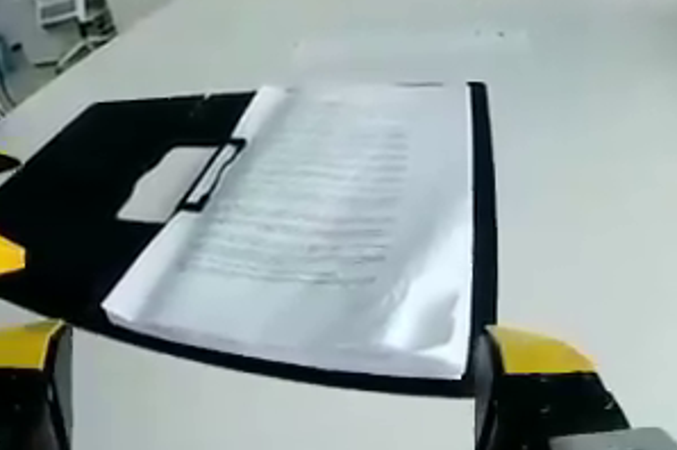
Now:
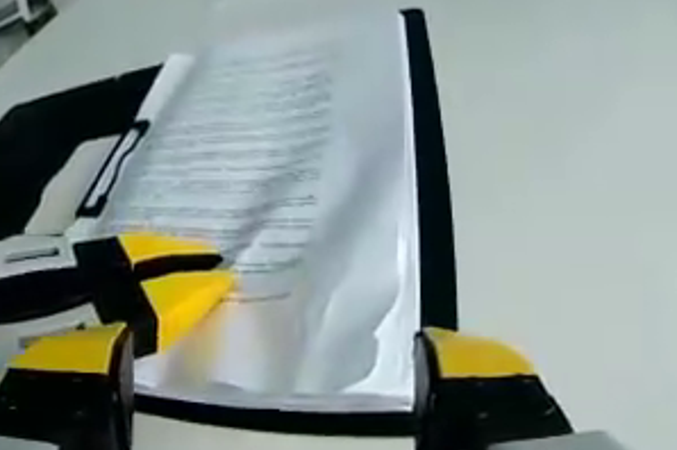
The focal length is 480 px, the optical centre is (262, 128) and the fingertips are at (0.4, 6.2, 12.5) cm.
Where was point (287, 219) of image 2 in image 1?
[371, 229]
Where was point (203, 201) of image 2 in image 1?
[299, 207]
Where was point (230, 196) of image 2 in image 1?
[322, 206]
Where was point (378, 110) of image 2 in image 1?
[447, 159]
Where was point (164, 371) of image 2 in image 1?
[258, 333]
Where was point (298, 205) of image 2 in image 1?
[381, 220]
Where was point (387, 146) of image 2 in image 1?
[454, 187]
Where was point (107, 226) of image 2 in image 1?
[212, 218]
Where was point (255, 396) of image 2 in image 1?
[335, 355]
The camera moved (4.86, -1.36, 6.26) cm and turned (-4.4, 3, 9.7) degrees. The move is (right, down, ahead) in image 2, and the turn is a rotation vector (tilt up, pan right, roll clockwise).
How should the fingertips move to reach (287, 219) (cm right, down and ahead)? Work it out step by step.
Same point in image 1: (371, 229)
Lens distortion: too large to triangulate
Depth ≈ 22.8 cm
Right of the camera = (x − centre x) × depth / focal length = (287 − 262) × 22.8 / 480 = 1.2 cm
Down from the camera = (y − centre y) × depth / focal length = (219 − 128) × 22.8 / 480 = 4.3 cm
From the fingertips = (right, down, depth) − fingertips = (1.2, 4.3, 22.8) − (0.4, 6.2, 12.5) = (0.8, -1.9, 10.3) cm
Between the fingers? no
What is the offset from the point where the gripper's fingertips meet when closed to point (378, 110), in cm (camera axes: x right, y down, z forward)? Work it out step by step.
Same point in image 1: (447, 159)
Lens distortion: too large to triangulate
Depth ≈ 27.5 cm
Right of the camera = (x − centre x) × depth / focal length = (378 − 262) × 27.5 / 480 = 6.6 cm
Down from the camera = (y − centre y) × depth / focal length = (110 − 128) × 27.5 / 480 = -1.0 cm
From the fingertips = (right, down, depth) − fingertips = (6.6, -1.0, 27.5) − (0.4, 6.2, 12.5) = (6.2, -7.2, 15.0) cm
Between the fingers? no
